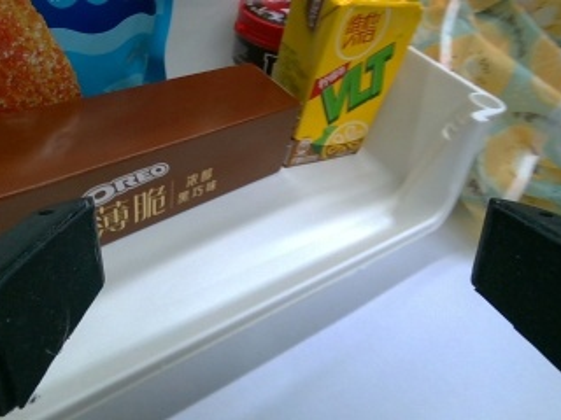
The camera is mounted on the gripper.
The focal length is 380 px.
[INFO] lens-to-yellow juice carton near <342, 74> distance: 22.1 cm
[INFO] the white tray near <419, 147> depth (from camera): 24.7 cm
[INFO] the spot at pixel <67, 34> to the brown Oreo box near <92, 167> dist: 5.6 cm
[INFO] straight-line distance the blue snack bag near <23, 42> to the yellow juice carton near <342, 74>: 15.7 cm
